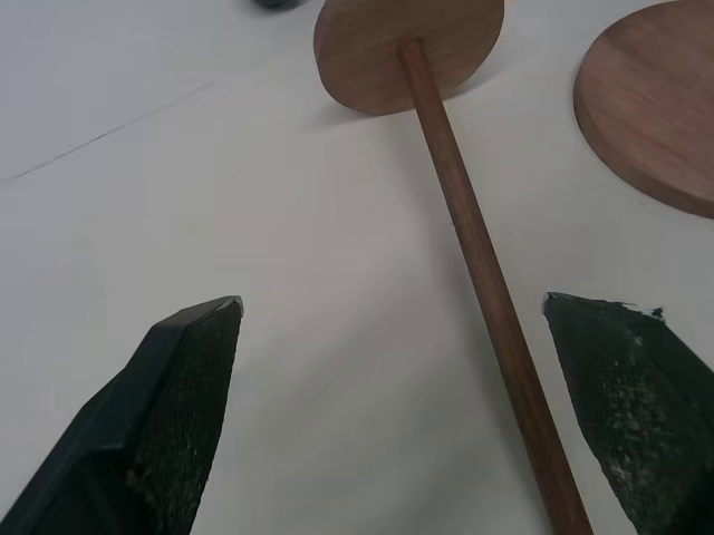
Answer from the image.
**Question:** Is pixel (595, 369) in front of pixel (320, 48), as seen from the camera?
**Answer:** yes

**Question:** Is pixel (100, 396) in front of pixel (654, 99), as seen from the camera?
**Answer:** yes

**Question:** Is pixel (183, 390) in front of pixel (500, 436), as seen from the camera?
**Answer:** yes

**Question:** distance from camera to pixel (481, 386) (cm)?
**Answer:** 16.8 cm

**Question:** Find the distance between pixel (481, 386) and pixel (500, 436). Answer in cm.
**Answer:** 1.9 cm

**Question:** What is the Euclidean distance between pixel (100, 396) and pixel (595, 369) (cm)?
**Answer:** 8.4 cm

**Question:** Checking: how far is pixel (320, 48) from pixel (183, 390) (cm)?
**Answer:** 17.1 cm

